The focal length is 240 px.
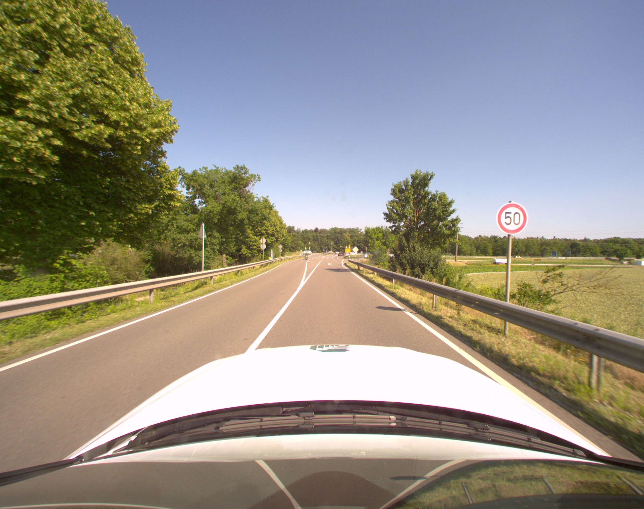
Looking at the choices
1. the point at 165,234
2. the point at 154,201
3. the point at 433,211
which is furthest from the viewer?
the point at 165,234

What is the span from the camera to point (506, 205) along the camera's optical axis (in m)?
4.50

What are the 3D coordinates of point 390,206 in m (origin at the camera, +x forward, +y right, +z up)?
(16.97, 4.88, 3.32)

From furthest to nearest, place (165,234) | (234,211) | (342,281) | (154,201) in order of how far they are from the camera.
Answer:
1. (234,211)
2. (165,234)
3. (342,281)
4. (154,201)

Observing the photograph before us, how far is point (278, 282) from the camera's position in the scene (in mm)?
12987

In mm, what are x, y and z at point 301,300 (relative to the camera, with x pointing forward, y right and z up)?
(8067, -644, -1505)

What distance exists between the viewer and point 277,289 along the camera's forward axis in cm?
1046

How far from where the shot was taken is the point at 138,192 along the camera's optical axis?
8729 millimetres

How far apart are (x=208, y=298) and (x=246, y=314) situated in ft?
10.5

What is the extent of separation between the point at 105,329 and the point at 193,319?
62.8 inches

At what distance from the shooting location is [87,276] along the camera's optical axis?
25.6 ft

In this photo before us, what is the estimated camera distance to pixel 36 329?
576 centimetres

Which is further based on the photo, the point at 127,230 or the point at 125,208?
the point at 127,230

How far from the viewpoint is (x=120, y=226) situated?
29.5 feet

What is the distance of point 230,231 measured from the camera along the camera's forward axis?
68.9 feet

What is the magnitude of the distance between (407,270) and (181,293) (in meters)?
12.1

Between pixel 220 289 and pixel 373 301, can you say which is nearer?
pixel 373 301

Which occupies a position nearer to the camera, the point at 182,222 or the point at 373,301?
the point at 373,301

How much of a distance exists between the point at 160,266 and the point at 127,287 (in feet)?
72.5

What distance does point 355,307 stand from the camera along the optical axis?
6.80 metres

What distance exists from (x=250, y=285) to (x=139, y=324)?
21.7 feet

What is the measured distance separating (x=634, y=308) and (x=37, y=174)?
3331cm

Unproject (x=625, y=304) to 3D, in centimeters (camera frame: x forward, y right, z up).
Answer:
(1933, 2505, -405)
